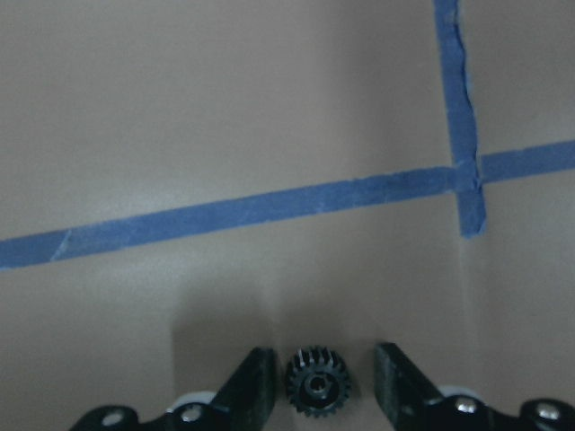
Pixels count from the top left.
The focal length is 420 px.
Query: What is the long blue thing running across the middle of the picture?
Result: It is a strip of blue tape stuck to the surface.
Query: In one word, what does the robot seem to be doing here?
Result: Grasping
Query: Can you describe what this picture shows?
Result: A small dark gear sits between two black gripper fingers over a plain tan-grey surface marked with strips of blue tape.
Query: distance camera the small black bearing gear @ column 316, row 389
Result: About 14.4 cm
